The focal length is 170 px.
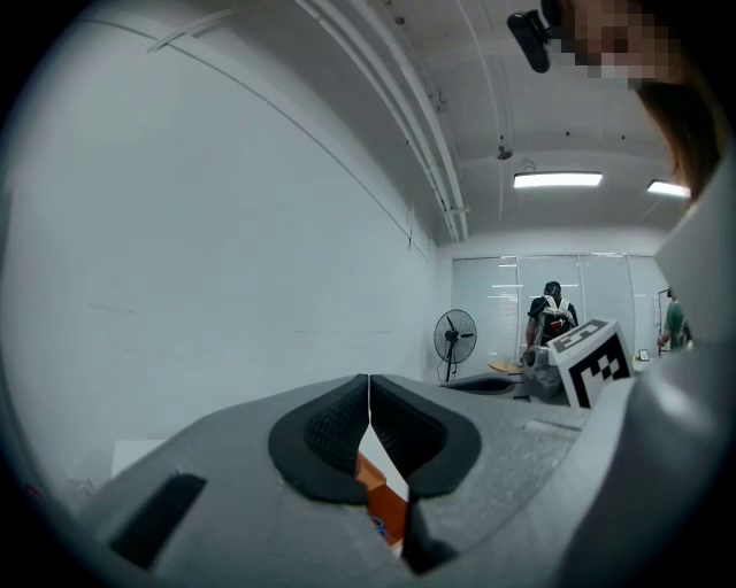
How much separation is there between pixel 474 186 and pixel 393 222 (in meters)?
2.21

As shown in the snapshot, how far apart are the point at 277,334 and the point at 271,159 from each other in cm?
81.0

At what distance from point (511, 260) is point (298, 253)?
311.3 centimetres

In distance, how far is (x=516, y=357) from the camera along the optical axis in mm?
2041

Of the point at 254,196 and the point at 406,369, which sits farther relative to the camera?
the point at 406,369

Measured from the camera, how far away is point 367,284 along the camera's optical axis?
1256mm

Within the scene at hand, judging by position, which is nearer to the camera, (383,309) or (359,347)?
(359,347)

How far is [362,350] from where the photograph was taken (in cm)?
119.9

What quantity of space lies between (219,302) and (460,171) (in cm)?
291.2

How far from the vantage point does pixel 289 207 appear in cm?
73.3

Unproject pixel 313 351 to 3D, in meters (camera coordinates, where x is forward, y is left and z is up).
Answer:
(0.851, 0.289, -0.311)

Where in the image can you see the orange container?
(384,495)

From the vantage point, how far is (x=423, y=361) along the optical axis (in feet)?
8.04

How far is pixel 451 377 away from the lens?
94.53 inches

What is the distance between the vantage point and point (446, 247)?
300.2 cm

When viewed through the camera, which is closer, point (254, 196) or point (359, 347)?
point (254, 196)

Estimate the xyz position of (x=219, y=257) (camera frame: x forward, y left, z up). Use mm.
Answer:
(500, 534, 123)

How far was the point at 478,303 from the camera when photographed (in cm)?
255.6
